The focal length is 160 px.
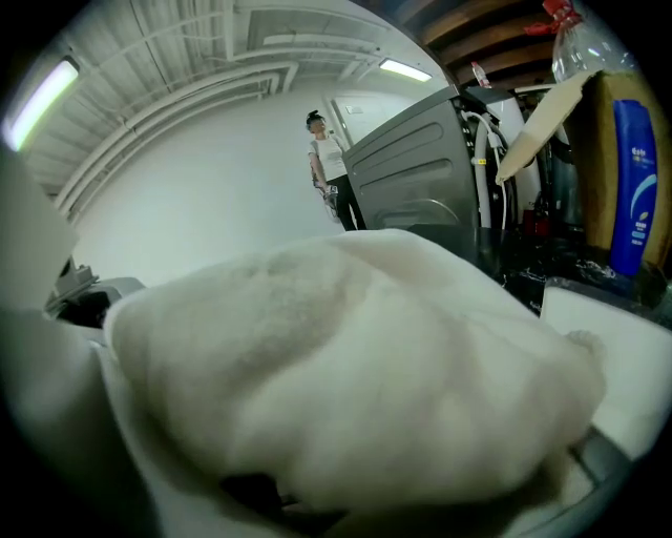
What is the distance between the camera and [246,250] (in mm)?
1665

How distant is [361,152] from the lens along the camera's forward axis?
52.2cm

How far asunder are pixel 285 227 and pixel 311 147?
3.062ft

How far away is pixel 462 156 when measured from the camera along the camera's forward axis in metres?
0.266

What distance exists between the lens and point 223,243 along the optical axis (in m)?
1.539

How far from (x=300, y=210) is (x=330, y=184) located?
50.1 centimetres

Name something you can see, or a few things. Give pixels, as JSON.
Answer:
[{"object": "bag", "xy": [345, 357]}]

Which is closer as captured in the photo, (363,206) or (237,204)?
(363,206)

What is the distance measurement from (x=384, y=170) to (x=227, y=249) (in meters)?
1.786

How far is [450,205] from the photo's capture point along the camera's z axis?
36.4 cm

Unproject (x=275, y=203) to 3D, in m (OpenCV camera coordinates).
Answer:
(-0.718, -0.720, 1.684)

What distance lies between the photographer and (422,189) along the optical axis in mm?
412

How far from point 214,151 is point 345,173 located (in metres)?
1.490

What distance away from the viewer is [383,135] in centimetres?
40.2

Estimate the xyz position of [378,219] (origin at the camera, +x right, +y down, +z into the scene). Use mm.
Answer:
(173, -202, 655)

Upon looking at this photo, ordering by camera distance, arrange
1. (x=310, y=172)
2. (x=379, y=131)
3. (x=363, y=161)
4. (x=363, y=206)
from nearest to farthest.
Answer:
(x=379, y=131), (x=363, y=161), (x=363, y=206), (x=310, y=172)

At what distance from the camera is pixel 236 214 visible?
153.7cm

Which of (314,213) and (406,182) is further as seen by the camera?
(314,213)
